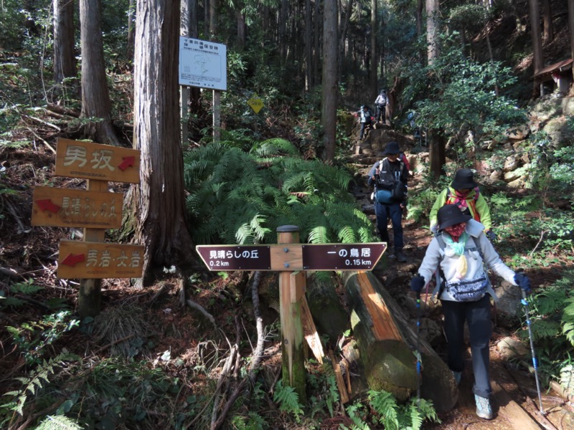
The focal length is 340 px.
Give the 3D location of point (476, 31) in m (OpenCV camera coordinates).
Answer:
(10.92, -10.59, 19.80)

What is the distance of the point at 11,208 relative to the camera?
453 centimetres

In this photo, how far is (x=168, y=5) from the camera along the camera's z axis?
4324 mm

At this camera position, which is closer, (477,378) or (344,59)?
(477,378)

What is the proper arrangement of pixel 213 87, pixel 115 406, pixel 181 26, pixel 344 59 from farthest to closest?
pixel 344 59
pixel 181 26
pixel 213 87
pixel 115 406

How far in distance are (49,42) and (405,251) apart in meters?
11.6

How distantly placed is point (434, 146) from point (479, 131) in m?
1.83

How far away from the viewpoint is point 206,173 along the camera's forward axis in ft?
19.7

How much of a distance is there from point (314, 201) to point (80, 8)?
7201 millimetres

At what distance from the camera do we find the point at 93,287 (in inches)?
143

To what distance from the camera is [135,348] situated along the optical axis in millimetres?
3508

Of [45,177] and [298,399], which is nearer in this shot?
[298,399]

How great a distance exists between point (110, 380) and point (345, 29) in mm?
27256

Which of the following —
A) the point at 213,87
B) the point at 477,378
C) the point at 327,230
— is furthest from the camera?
the point at 213,87

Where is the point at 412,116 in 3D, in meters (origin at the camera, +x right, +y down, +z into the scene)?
(3.17, -2.50, 8.72)

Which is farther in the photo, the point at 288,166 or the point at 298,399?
the point at 288,166

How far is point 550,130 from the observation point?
11070 mm

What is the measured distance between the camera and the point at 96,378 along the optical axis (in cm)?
299

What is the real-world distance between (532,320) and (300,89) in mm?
20722

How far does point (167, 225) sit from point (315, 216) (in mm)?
2002

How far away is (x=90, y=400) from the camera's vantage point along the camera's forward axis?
9.20 ft

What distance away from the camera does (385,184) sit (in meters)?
5.75

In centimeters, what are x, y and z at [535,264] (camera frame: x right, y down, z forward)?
(409, 82, 566)
